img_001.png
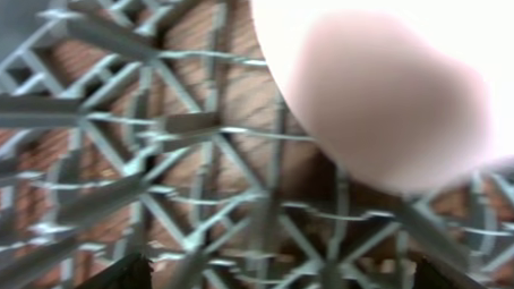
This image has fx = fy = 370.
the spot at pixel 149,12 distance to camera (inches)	8
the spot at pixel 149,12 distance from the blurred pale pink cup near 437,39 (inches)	6
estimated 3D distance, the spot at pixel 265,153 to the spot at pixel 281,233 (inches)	2
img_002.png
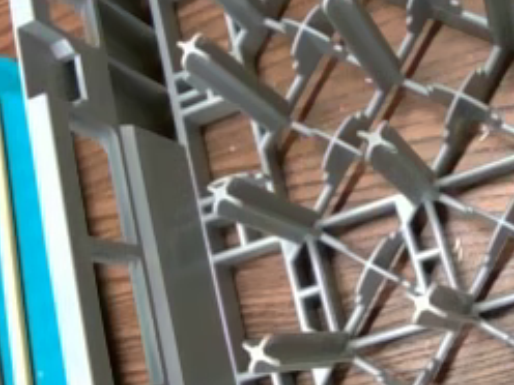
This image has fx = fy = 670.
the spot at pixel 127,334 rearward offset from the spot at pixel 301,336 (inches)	4
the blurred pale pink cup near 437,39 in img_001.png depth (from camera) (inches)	5
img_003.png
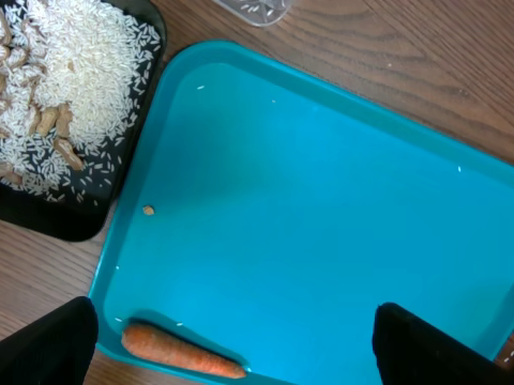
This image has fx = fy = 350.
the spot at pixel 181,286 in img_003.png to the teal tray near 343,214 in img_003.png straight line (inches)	6
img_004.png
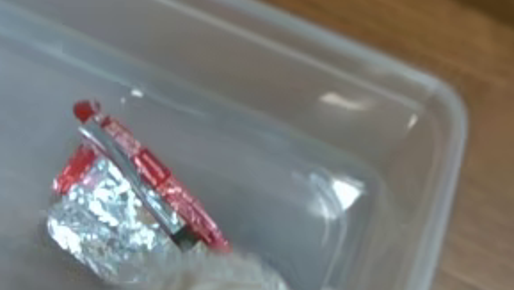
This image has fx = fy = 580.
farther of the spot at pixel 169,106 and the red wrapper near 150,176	spot at pixel 169,106
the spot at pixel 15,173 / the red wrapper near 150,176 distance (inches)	3
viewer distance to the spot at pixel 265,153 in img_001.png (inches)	8
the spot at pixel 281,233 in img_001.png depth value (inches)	9
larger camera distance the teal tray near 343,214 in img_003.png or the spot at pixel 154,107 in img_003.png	teal tray near 343,214 in img_003.png
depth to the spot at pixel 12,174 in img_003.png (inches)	11
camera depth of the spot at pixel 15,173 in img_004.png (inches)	12
